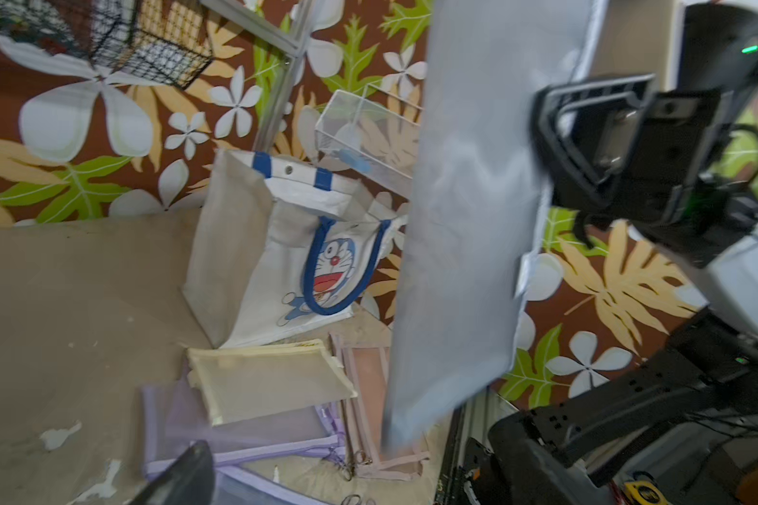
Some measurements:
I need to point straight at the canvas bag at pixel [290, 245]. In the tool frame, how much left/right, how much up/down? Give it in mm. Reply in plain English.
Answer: Shift 98 mm left and 74 mm down.
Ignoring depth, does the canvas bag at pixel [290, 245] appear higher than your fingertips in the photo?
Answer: Yes.
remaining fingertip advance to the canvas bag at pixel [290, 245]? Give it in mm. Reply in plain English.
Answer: I'd say 344 mm.
